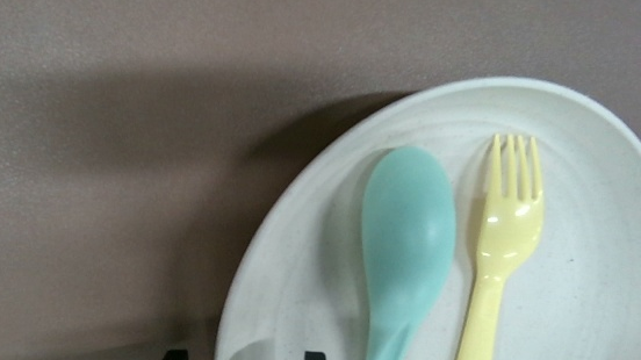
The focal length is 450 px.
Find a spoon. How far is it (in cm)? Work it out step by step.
Pixel: (407, 200)
Opposite edges: (367, 286), (442, 287)
Span in pixels = sqrt((442 - 367)**2 + (287 - 286)**2) = 75 px
Real span ~ 2.6 cm
Distance from the camera = focal length * real span / span in pixels = 450 * 2.6 / 75 = 15.6 cm
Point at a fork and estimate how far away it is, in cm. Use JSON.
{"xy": [513, 209], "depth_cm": 17.4}
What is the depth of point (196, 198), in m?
0.15
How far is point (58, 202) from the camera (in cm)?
13.8
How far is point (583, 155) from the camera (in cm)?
17.8
